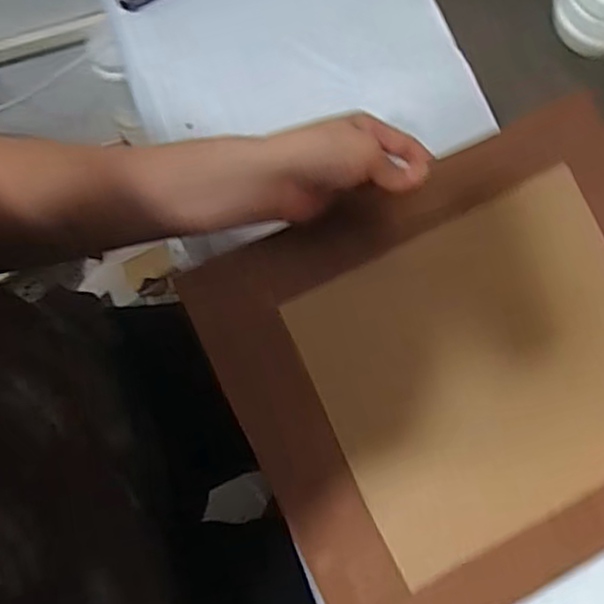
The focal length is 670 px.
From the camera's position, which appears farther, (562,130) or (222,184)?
(562,130)

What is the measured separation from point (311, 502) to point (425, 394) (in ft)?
0.339

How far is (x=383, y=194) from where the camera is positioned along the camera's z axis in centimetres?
48.1

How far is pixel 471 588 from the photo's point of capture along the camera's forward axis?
43.3cm

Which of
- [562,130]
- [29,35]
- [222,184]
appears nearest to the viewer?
[222,184]

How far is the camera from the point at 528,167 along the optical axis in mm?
482

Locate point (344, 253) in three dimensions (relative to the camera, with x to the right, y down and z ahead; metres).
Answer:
(0.031, -0.034, 0.471)

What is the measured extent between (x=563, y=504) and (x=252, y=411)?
21.7 centimetres

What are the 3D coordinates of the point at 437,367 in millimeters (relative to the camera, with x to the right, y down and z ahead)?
(93, 45, 454)

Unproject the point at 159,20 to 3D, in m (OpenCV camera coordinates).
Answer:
(-0.121, -0.241, 0.588)

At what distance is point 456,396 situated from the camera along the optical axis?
1.483 ft

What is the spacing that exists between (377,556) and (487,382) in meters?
0.136

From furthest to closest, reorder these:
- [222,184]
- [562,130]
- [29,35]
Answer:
[29,35] → [562,130] → [222,184]

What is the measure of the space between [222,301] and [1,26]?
0.675 meters

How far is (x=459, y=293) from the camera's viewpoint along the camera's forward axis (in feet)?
1.514

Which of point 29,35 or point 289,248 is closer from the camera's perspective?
point 289,248

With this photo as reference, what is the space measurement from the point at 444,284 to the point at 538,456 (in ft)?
0.435

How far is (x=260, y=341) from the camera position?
17.75 inches

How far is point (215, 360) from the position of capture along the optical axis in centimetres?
44.7

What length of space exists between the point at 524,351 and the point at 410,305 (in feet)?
0.291

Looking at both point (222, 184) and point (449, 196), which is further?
point (449, 196)

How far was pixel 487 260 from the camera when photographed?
0.469 metres

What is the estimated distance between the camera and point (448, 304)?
1.508 ft
